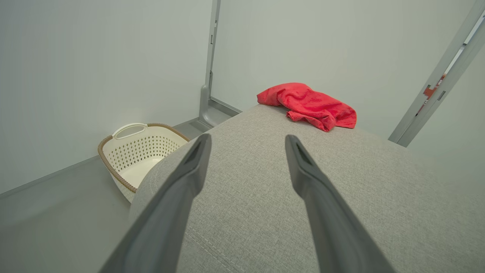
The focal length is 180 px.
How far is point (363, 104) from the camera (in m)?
0.753
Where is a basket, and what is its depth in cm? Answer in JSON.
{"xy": [133, 149], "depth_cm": 68.0}
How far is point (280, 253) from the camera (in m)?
0.206
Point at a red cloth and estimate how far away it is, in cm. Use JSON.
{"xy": [315, 108], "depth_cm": 47.9}
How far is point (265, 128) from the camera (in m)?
0.407
